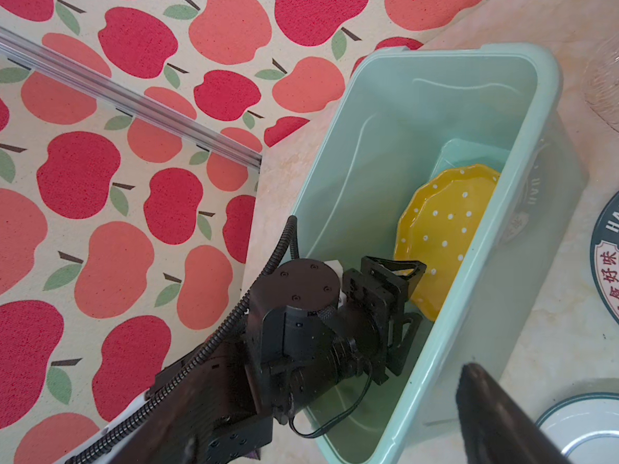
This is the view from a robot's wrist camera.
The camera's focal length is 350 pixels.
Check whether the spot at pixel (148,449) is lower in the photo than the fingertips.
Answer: Yes
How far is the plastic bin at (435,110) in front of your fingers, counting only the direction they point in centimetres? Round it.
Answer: 39 centimetres
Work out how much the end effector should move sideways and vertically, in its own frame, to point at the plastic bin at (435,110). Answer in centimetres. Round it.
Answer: Right 14 centimetres, then down 4 centimetres
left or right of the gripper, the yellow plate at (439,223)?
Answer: Right
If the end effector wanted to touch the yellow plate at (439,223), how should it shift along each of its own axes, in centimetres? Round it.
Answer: Right 15 centimetres, then down 18 centimetres, then forward 35 centimetres
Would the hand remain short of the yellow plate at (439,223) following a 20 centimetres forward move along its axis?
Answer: Yes
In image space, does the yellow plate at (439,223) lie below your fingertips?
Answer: No
